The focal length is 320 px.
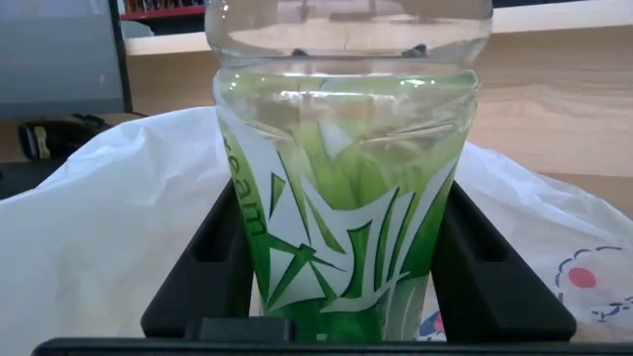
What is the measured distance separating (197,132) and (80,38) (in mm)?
300

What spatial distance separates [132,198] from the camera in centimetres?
11.8

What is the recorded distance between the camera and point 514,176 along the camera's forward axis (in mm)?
185

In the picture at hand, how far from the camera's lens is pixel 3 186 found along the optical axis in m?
0.388

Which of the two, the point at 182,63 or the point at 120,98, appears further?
the point at 182,63

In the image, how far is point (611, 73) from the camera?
12.26 inches

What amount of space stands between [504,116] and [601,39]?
0.337ft

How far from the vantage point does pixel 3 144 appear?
1.564 ft

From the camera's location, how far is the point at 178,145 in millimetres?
128

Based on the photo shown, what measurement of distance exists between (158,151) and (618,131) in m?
0.430

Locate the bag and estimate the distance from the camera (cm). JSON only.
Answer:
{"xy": [109, 227], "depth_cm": 11.4}

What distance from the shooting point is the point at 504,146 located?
37.1cm

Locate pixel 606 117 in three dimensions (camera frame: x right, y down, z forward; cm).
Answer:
(30.2, -6.2, 32.8)

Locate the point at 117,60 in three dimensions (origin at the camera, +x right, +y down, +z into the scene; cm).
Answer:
(-20.8, -12.2, 33.4)

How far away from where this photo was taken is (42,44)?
1.073 feet

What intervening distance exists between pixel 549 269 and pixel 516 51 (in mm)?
249

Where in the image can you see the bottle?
(340, 198)

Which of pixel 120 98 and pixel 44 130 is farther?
pixel 44 130

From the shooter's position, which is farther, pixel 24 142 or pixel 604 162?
pixel 24 142
